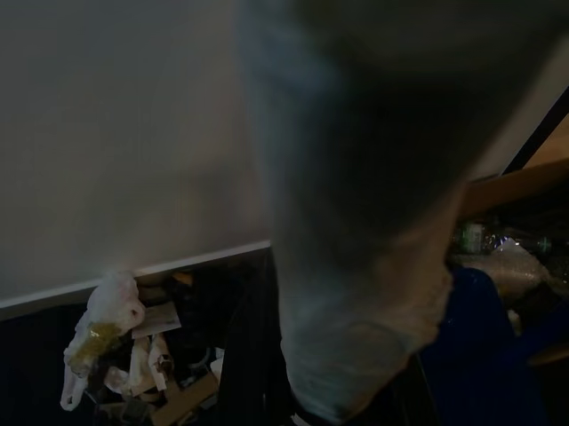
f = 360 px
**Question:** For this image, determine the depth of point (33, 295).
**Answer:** It's roughly 75.0 cm from the lens.

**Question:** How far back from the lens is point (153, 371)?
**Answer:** Somewhere near 65.8 cm.

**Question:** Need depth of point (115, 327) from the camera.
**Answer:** Its depth is about 64.4 cm.

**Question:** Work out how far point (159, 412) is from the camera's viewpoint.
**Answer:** 64.8 cm, roughly.

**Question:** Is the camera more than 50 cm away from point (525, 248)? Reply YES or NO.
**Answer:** YES

